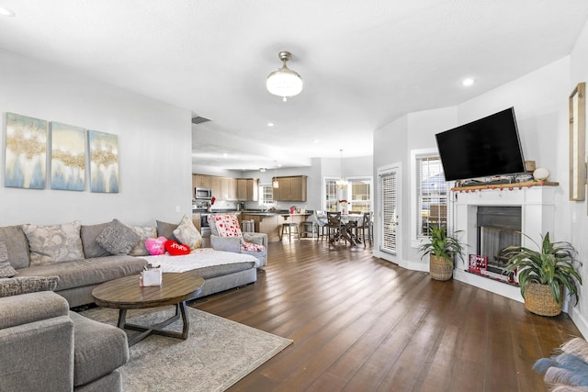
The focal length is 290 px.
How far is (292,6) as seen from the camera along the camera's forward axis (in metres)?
2.39

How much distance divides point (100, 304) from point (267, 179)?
31.3 feet

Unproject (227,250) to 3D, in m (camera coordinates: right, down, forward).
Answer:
(-1.07, 0.87, 4.61)

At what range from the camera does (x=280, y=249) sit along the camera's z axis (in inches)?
292

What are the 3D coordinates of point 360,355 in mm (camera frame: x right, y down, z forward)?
(521, 1250, 2234)

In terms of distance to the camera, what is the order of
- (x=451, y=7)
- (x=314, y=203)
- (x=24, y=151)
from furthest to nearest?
(x=314, y=203) > (x=24, y=151) > (x=451, y=7)

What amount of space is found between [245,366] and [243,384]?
0.58ft

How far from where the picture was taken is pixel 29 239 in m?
3.16

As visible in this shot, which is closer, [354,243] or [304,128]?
[304,128]

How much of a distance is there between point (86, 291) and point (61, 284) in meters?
0.27

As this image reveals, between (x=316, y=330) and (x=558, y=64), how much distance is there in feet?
13.3

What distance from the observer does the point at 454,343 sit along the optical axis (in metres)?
2.44

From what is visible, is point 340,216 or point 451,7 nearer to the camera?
point 451,7

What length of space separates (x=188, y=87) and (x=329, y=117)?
258 cm

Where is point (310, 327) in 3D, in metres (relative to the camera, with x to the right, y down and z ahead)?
(0.16, 1.26, 2.75)

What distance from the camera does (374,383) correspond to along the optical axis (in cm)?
190

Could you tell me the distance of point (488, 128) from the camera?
3.69m

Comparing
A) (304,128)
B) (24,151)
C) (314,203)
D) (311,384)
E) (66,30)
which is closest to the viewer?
(311,384)

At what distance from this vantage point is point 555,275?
116 inches

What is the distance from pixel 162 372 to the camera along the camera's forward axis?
1.99 metres

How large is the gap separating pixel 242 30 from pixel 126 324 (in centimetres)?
296

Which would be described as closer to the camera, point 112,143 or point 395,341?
point 395,341

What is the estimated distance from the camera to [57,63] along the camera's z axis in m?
3.56
